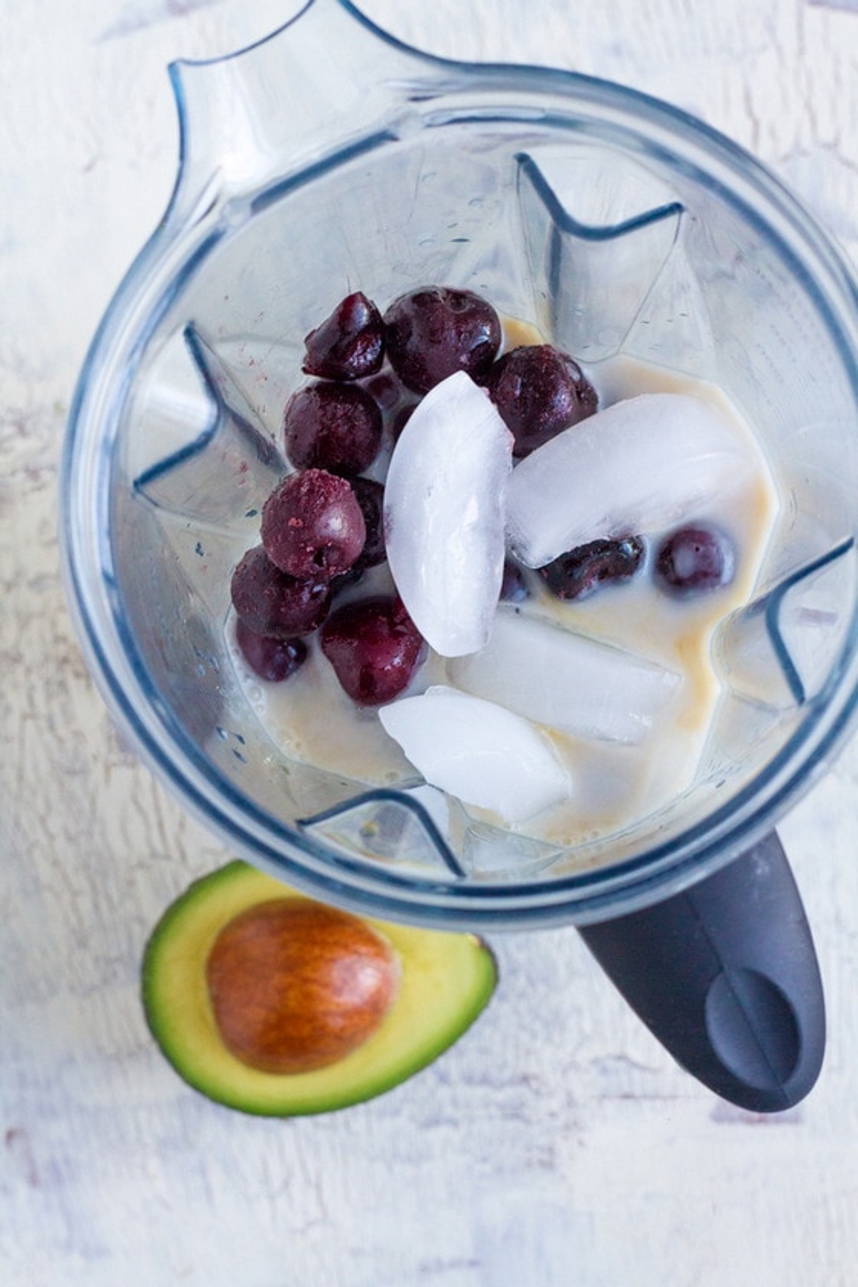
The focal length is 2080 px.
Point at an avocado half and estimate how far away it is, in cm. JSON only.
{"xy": [345, 1082], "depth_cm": 54.7}
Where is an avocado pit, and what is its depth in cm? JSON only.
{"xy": [299, 984], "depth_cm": 54.6}
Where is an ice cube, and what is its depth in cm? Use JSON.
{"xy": [449, 514], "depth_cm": 44.3}
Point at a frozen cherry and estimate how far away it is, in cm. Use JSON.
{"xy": [440, 336], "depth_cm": 45.6}
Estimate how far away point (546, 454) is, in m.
0.45
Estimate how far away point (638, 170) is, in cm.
45.1
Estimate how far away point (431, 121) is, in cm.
44.7
